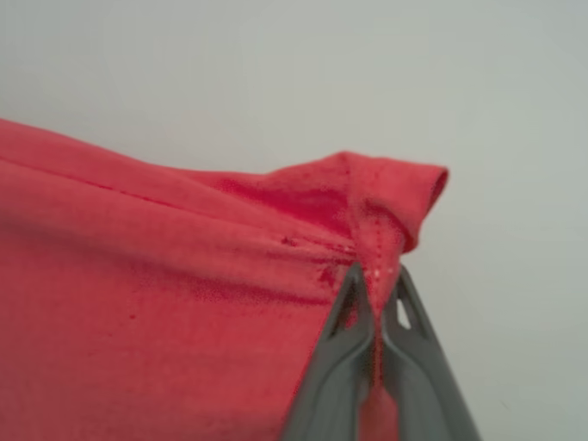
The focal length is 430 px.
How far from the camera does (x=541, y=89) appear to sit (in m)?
0.259

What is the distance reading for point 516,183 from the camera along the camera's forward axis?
279 millimetres

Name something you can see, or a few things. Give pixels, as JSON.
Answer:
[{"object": "garment", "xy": [81, 306]}]

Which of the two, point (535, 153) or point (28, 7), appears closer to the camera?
point (535, 153)

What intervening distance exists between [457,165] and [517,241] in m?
0.075

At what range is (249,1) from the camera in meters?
0.303

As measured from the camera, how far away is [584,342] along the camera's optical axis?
30.1 cm

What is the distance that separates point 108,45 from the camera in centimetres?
33.0

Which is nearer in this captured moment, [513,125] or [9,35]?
[513,125]

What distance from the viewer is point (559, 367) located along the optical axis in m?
0.315

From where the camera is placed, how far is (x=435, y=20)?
0.282 metres

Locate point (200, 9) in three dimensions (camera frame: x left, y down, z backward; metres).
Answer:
(0.062, -0.142, -0.308)

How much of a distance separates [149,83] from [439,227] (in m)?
0.235

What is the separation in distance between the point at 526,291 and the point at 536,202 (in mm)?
73

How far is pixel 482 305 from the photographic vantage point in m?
0.315

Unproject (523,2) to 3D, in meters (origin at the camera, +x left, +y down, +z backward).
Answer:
(-0.165, -0.160, -0.290)

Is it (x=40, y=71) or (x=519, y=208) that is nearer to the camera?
(x=519, y=208)

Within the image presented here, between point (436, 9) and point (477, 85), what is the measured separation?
6.3 cm
